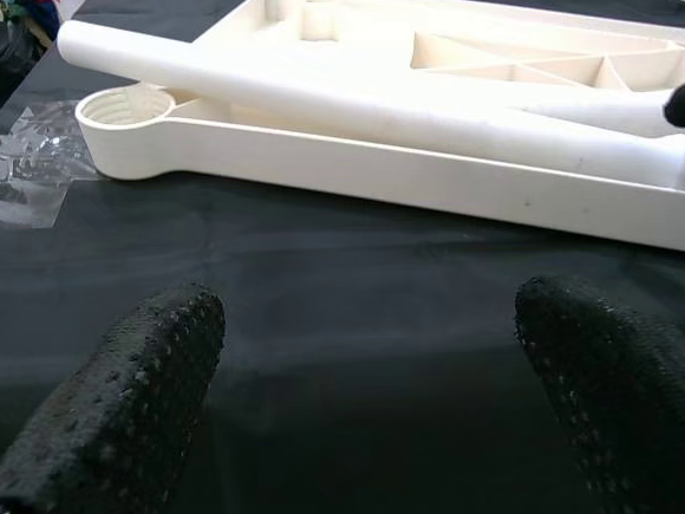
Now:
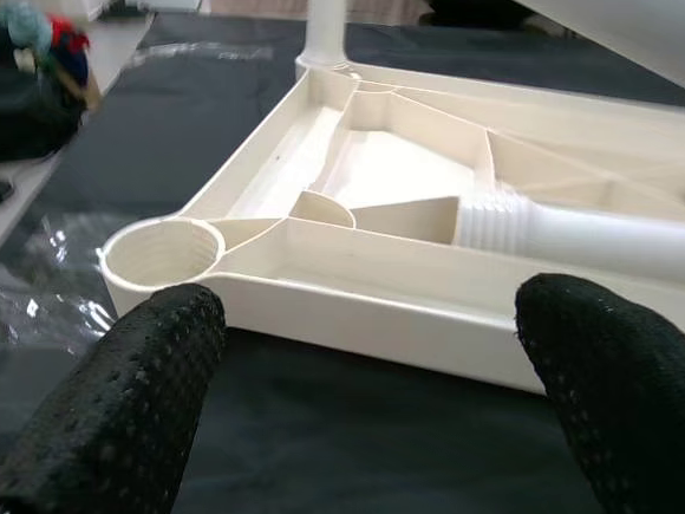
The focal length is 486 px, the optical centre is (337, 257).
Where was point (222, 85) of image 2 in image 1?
[183, 6]
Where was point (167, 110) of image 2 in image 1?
[131, 25]
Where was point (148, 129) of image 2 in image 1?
hidden
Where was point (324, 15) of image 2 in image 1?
out of view
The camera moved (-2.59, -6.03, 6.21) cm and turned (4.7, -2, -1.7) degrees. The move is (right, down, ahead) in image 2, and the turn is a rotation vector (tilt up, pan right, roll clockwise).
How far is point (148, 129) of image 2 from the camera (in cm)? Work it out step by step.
Match in image 1: hidden, so can't triangulate
Depth: about 39.1 cm
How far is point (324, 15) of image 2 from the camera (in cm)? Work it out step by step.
Match in image 1: out of view, so can't triangulate
Depth: about 41.8 cm
